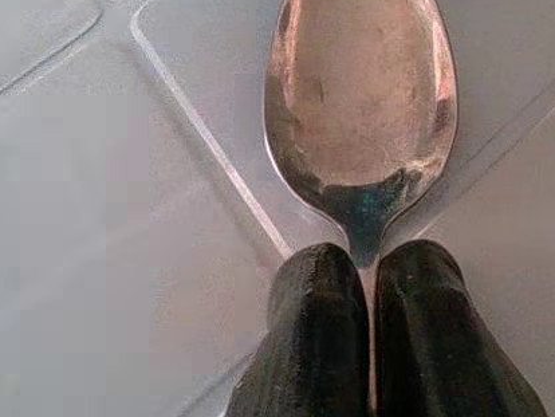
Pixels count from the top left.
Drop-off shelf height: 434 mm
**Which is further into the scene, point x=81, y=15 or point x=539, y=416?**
point x=81, y=15

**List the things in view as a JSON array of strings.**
["metal spoon", "two black gripper fingers", "grey surface with raised lines"]

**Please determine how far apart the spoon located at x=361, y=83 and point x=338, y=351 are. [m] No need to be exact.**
approximately 0.07 m

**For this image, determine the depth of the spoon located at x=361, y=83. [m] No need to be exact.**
approximately 0.12 m

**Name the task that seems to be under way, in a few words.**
gripping a spoon

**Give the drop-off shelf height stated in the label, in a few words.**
434 mm

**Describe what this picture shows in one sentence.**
Two black gripper fingers are on either side of a shiny metal spoon's handle, above a pale grey surface with raised lines.

